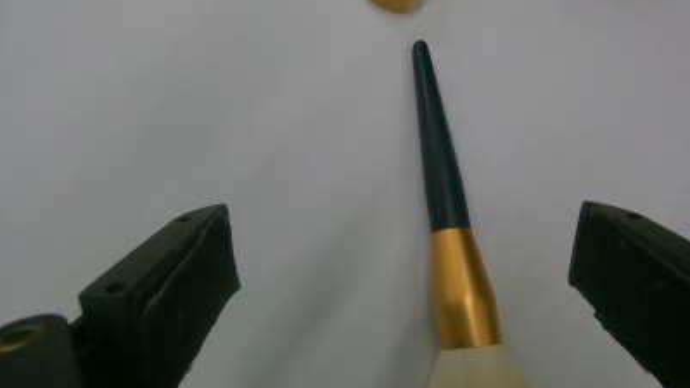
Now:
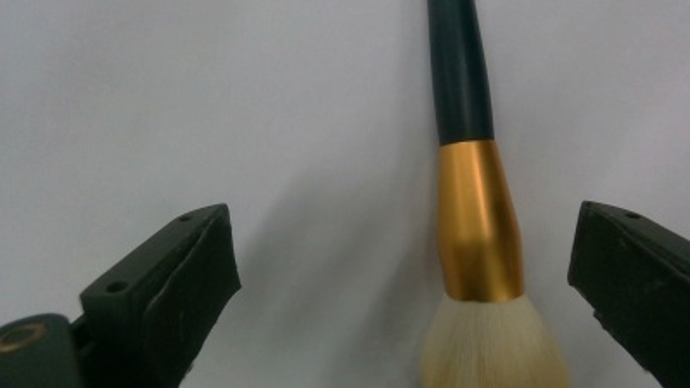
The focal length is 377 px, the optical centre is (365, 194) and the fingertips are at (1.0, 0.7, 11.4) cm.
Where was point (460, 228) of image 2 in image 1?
[448, 292]
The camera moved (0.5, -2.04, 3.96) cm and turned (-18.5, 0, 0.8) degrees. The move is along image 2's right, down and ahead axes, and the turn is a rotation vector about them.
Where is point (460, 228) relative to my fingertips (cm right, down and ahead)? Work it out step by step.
In image 1: (448, 292)
Lens distortion: small
Corrected for the turn = (448, 292) rotated by (18.5, 0, -0.8) degrees = (446, 167)
Parallax in y = 167 - 228 = -61 px
Pixels from centre = 167 - 194 = -27 px
Depth = (focal length * move down - pixels from centre * move ahead) / parallax = (377 * (-2.04) - (-27) * 3.96) / (-61) = (-769.08 - (-106.92)) / (-61) = -662.16 / (-61) = 10.9 cm
Right of the camera = (x - centre x) * depth / focal length = (460 - 365) * 10.9 / 377 = 2.7 cm
Down from the camera = (y - centre y) * depth / focal length = (228 - 194) * 10.9 / 377 = 1.0 cm
From the fingertips = (right, down, depth) - fingertips = (2.7, 1.0, 10.9) - (1.0, 0.7, 11.4) = (1.7, 0.3, -0.5) cm
Would closing now pinch that exact spot? yes
